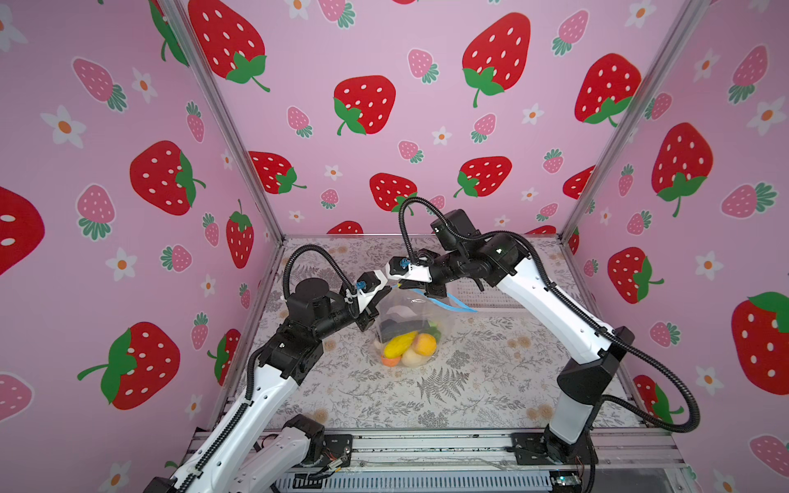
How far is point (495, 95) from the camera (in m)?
0.867
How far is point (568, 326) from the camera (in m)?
0.462
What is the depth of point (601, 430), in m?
0.788
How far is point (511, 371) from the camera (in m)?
0.889
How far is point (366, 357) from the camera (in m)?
0.919
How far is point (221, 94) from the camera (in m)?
0.846
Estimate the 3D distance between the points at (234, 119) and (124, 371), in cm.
72.1
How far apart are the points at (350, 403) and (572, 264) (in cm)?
98.5
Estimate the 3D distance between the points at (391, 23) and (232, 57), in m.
0.423
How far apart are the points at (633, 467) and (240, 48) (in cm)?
144.0
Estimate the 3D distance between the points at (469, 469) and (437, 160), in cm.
90.4
